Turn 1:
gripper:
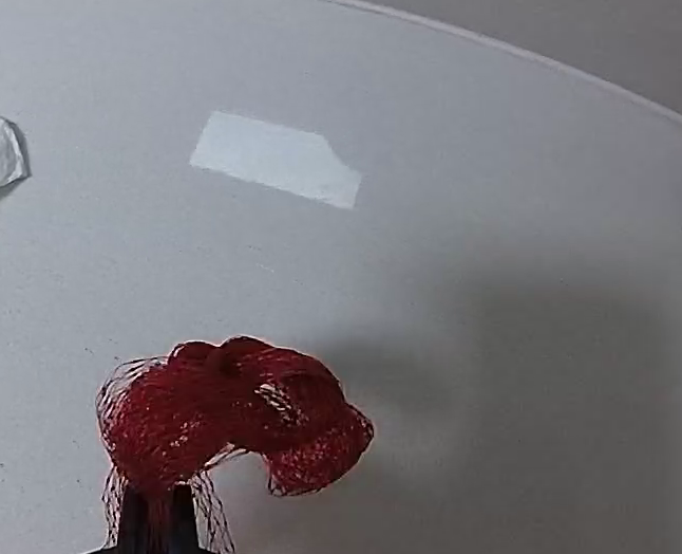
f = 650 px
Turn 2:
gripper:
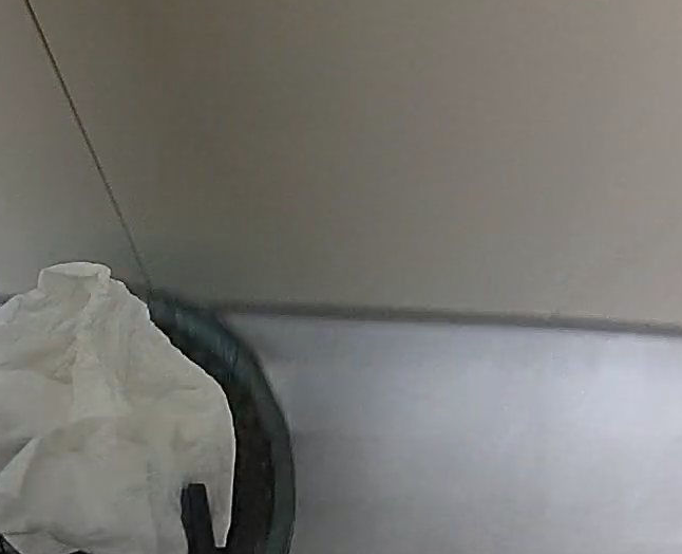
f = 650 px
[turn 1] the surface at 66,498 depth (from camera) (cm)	18.6
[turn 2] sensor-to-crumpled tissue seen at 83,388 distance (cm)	11.6
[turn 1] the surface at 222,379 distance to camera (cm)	11.7
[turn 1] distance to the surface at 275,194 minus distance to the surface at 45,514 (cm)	6.9
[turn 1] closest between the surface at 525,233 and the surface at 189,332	surface at 189,332
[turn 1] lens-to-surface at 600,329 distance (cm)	24.4
